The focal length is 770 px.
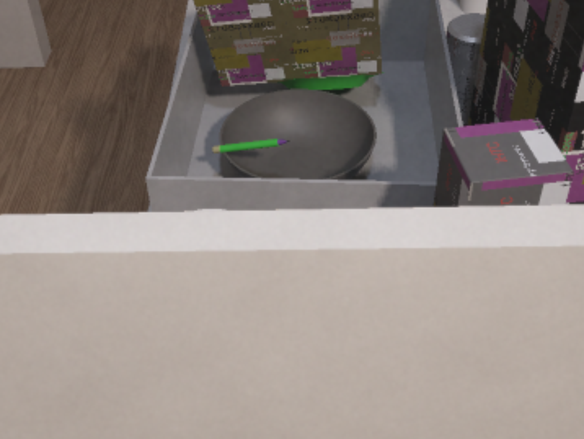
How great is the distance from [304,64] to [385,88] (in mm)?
158

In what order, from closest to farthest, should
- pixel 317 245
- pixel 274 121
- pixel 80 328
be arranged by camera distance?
pixel 317 245
pixel 80 328
pixel 274 121

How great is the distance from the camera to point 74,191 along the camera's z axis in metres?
2.101

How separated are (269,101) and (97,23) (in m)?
2.070

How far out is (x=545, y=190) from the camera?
0.579 meters

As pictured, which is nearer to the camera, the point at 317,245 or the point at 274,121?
the point at 317,245

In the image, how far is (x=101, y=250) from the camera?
0.874 ft

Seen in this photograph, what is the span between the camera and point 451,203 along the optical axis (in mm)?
616

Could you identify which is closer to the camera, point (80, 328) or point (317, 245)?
point (317, 245)

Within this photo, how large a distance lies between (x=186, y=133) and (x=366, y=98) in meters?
0.254

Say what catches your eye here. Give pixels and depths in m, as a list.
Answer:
- box (571,35): 0.620 m
- bowl (310,129): 0.941 m

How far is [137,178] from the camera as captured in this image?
7.012 feet

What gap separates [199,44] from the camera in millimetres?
961

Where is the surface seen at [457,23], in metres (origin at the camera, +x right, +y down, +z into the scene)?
(0.193, -0.229, 0.909)

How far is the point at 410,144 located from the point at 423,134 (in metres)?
0.026

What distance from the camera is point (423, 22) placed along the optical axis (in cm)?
102.9

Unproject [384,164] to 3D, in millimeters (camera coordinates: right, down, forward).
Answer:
(107, -65, 911)

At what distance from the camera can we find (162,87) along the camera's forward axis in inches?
97.27
